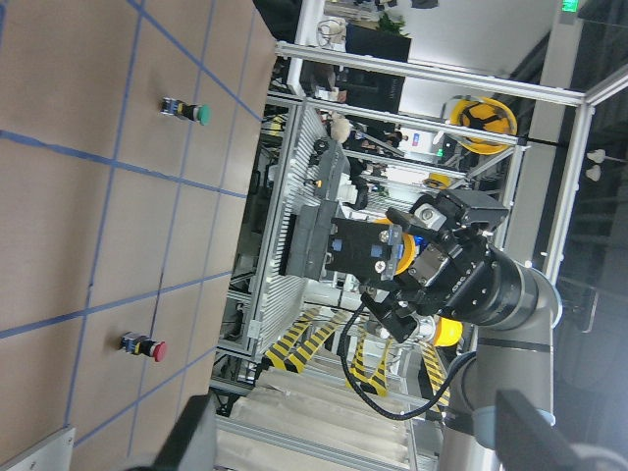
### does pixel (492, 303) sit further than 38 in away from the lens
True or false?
false

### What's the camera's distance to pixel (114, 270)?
787 mm

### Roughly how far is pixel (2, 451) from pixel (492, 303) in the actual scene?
659 mm

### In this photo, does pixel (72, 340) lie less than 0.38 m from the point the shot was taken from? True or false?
false

